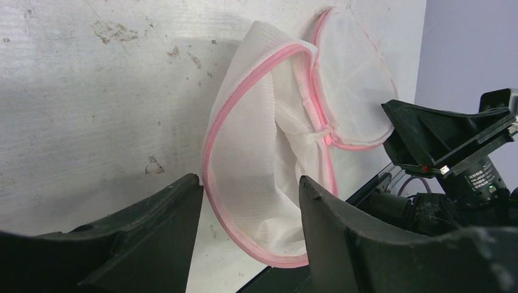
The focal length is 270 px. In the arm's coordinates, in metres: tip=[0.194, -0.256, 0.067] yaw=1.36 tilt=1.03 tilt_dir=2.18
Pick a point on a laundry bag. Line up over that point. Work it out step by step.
Laundry bag: at (267, 134)
Spot straight below the gripper: (242, 177)
Gap right in the picture ≈ 0.014 m
Gap up in the picture ≈ 0.025 m
Picture right, in the arm's axes = (cos(yaw), sin(yaw)) = (cos(1.36), sin(1.36)) = (0.209, 0.978)
Picture up, in the arm's axes = (-sin(yaw), cos(yaw)) = (-0.978, 0.209)
Move = gap right × picture right + gap up × picture up = 0.014 × (0.209, 0.978) + 0.025 × (-0.978, 0.209) = (-0.022, 0.019) m
Target = tip + move = (0.194, -0.256) + (-0.022, 0.019) = (0.172, -0.237) m
Length of the move = √((-0.022)² + 0.019²) = 0.029 m
Lined up already (within 0.02 m)? 0.029 ≥ 0.02, so no
